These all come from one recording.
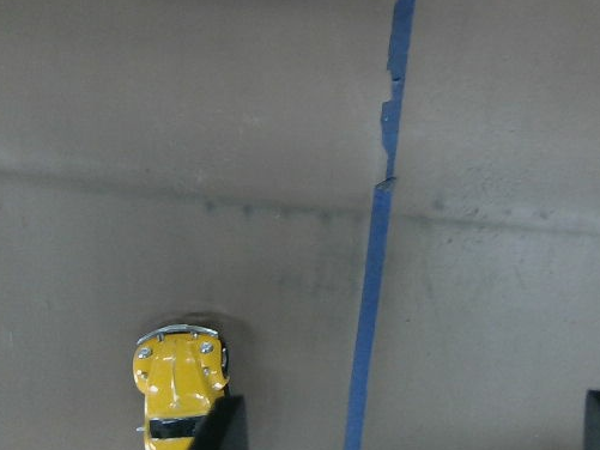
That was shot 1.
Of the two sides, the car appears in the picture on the left.
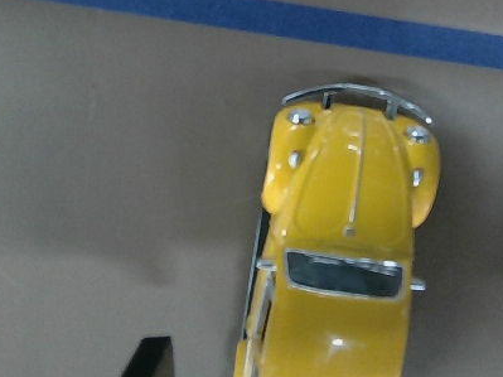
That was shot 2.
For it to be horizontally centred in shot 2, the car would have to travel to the left.
